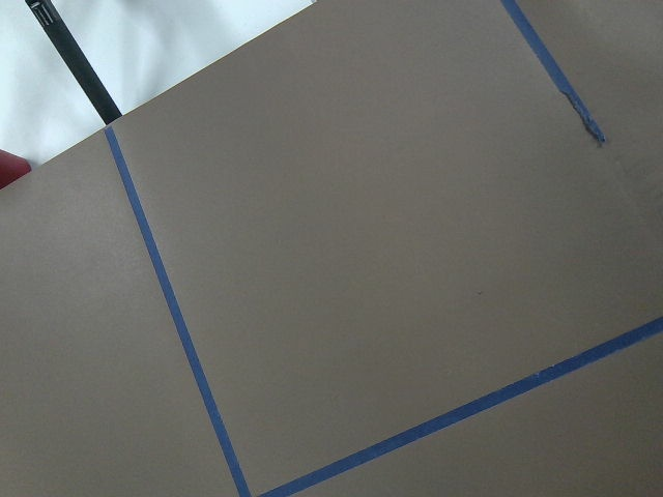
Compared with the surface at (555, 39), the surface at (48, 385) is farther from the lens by 6 cm.
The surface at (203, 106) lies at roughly 49 cm from the camera.
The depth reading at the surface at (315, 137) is 46 cm.
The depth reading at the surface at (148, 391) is 46 cm.
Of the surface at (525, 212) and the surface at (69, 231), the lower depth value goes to the surface at (525, 212).
